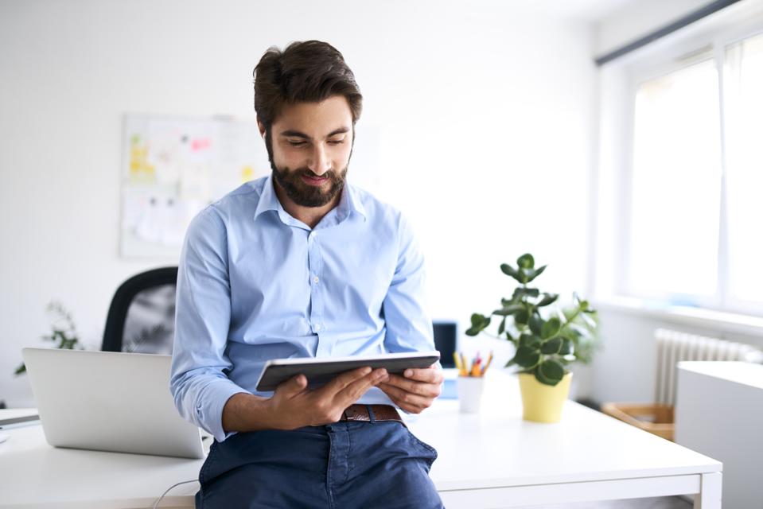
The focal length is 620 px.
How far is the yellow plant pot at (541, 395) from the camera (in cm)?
152.4
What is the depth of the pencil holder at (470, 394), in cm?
159.8
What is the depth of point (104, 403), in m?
1.236
